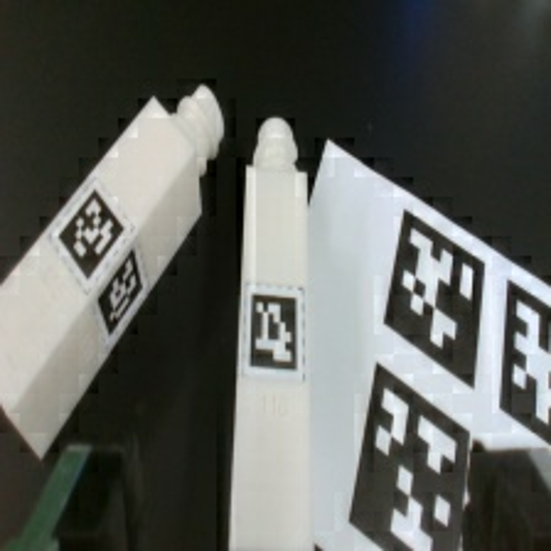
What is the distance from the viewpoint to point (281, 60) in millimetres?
259

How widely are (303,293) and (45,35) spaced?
199 mm

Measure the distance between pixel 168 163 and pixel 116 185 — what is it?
0.02m

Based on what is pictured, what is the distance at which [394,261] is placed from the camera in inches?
8.51

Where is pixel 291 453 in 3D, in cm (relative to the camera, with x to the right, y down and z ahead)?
(0.5, 3.9, 14.8)

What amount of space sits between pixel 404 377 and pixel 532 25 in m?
0.21

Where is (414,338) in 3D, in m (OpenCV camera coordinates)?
(0.070, 0.020, 0.202)

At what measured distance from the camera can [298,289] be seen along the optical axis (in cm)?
17.1

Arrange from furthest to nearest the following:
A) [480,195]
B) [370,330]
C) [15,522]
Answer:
[480,195] > [370,330] > [15,522]

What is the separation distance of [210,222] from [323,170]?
70mm

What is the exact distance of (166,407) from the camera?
0.18 metres

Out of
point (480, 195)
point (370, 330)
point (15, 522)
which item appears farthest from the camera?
point (480, 195)

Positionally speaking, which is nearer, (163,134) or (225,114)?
(163,134)

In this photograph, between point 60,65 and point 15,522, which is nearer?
point 15,522

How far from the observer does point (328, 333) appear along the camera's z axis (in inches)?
7.83

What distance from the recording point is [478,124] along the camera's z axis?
0.840 ft

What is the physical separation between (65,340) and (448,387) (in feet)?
0.58

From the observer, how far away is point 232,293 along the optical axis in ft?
0.66

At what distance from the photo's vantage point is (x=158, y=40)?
25.5 cm

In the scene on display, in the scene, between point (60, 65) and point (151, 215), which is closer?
point (151, 215)

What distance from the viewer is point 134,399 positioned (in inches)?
7.10

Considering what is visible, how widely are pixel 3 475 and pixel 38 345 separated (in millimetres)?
41

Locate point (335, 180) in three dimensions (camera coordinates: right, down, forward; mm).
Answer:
(34, -30, 231)
